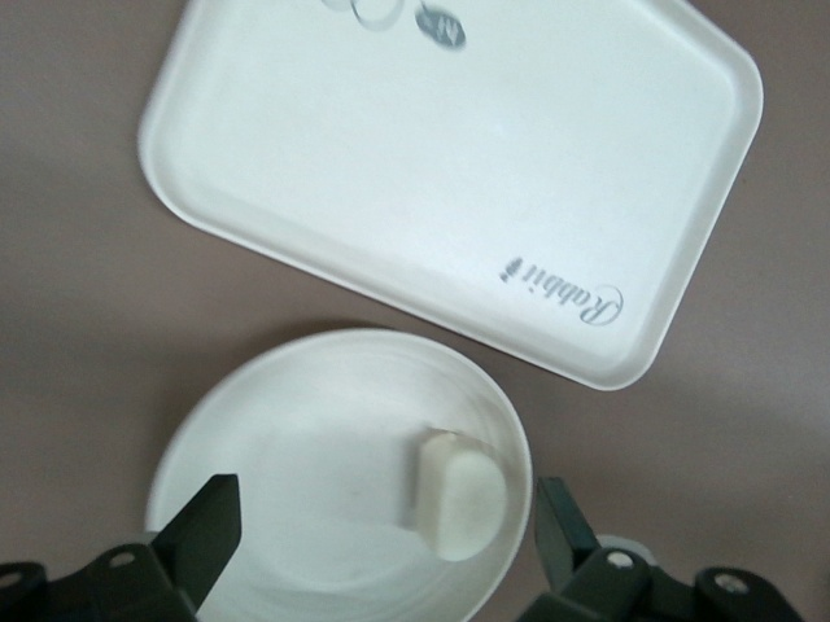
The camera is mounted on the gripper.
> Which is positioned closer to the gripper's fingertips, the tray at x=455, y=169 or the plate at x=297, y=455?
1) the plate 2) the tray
1
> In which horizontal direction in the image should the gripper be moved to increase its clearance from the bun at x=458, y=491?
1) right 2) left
2
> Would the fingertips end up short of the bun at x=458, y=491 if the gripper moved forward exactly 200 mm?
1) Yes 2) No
2
